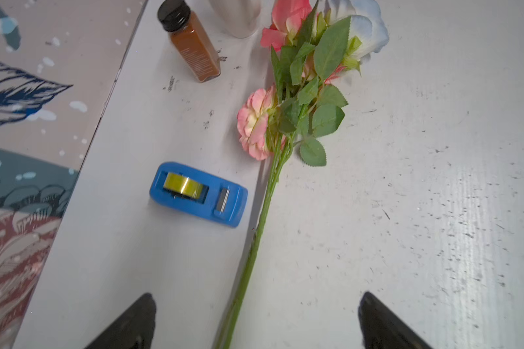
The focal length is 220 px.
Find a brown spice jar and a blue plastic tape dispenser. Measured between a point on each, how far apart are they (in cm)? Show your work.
Brown spice jar: at (179, 20), depth ≈ 28.5 cm
Blue plastic tape dispenser: at (185, 189), depth ≈ 25.9 cm
Offset in the image plane ≈ 20.3 cm
Depth offset = 28.5 − 25.9 = 2.6 cm
Total distance = √(offset in the image plane² + depth offset²) = √(20.3² + 2.6²) = 20.5 cm
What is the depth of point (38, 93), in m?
0.376
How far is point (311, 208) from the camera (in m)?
0.265
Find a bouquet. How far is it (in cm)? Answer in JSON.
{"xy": [320, 44], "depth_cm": 24.4}
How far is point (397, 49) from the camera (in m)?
0.290
